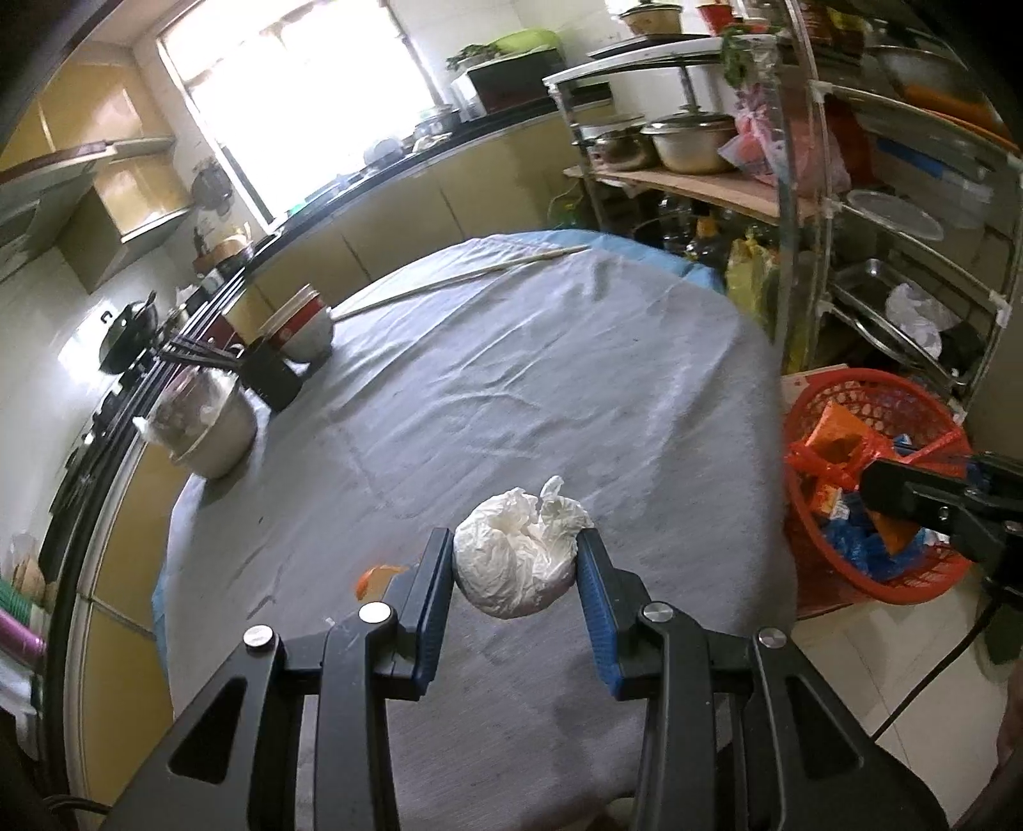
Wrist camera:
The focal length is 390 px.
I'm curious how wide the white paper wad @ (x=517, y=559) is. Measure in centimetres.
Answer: Something like 5 cm.
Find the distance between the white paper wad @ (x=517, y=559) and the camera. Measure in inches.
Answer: It's 4 in away.
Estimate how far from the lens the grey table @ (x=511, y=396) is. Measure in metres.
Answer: 0.36 m or so.
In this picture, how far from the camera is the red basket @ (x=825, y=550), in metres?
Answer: 0.21 m from the camera.
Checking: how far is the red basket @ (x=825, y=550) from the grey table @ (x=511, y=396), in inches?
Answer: Close to 12 in.
